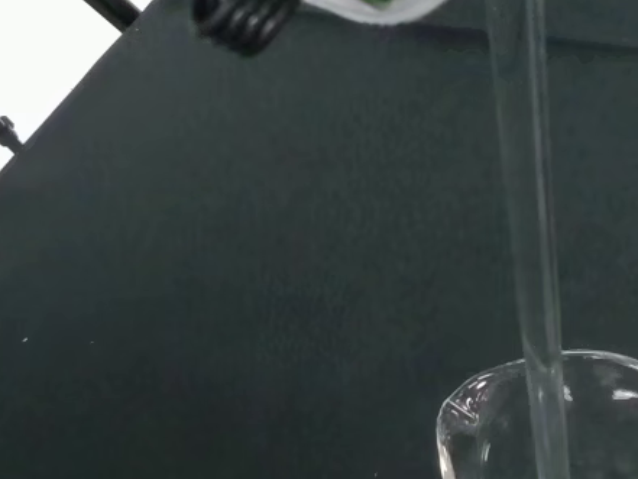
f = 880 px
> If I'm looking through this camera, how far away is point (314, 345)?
~38.7 cm.
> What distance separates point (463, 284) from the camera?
~38.6 cm.
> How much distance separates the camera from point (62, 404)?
~40.4 cm.
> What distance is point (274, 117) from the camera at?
~49.2 cm.
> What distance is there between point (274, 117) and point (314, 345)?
~15.7 cm.
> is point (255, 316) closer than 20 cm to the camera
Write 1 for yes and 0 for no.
0
